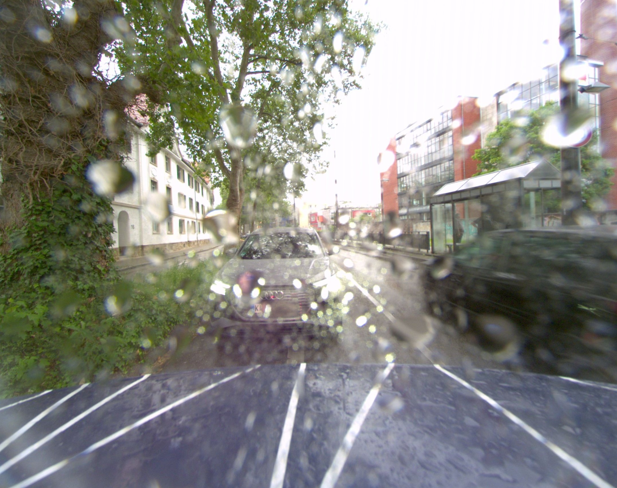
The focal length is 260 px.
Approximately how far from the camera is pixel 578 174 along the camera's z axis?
21.9m

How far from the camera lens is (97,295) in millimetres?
3218

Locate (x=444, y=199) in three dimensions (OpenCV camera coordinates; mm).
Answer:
(5621, -1867, 10834)

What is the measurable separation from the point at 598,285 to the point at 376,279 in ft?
20.4

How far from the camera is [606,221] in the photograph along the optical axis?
1298cm

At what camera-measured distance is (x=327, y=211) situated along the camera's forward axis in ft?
239

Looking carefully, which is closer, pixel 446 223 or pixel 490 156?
pixel 446 223

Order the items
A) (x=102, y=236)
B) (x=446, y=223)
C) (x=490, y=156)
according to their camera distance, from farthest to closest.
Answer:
(x=490, y=156), (x=446, y=223), (x=102, y=236)

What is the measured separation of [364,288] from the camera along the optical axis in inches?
287

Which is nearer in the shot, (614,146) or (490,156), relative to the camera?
(490,156)

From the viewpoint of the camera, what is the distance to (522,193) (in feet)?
25.2

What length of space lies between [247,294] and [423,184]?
138 feet

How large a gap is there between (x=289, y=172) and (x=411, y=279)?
12993mm

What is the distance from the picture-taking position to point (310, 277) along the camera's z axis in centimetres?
362

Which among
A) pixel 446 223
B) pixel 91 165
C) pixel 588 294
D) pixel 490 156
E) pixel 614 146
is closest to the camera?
pixel 588 294

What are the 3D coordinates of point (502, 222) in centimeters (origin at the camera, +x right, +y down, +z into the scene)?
(615, -70, 839)

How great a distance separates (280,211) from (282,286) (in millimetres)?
76408

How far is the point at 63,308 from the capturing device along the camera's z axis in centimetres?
284

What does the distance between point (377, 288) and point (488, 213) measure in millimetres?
4988

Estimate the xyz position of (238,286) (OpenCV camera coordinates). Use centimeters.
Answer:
(-93, 55, 339)

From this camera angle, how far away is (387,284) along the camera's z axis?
7.65 meters

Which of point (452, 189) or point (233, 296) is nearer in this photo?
point (233, 296)

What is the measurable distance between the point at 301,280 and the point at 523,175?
8544mm
